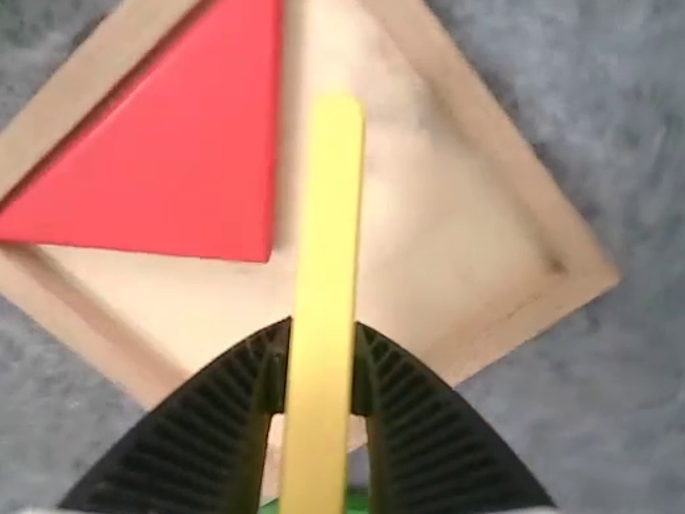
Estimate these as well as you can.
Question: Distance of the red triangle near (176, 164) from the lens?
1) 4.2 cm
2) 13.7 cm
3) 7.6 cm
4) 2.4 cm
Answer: 2) 13.7 cm

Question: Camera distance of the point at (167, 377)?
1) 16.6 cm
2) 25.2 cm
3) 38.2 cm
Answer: 1) 16.6 cm

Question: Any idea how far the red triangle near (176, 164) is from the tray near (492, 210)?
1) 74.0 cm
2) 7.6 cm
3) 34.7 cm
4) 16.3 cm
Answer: 2) 7.6 cm

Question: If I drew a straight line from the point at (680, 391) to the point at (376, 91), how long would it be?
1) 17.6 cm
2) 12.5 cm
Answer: 2) 12.5 cm

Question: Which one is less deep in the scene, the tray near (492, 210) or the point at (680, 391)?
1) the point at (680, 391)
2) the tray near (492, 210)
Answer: 2) the tray near (492, 210)

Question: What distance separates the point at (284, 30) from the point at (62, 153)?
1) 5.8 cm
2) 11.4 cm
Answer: 1) 5.8 cm

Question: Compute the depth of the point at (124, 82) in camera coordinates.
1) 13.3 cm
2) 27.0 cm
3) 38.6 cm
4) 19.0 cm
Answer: 1) 13.3 cm

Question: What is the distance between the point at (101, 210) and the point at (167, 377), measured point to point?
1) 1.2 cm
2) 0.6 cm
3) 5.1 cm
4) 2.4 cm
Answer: 3) 5.1 cm

